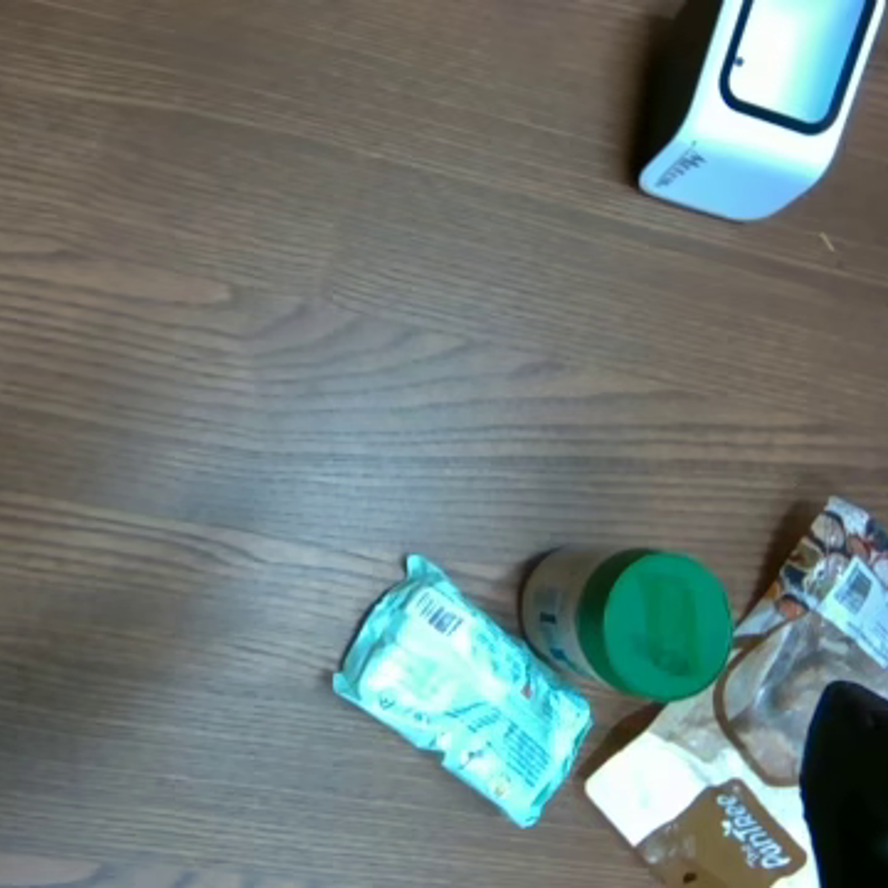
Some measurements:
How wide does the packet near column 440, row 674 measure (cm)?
6.8 cm
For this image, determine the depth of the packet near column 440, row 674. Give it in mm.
390 mm
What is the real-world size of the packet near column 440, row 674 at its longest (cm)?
12.1 cm
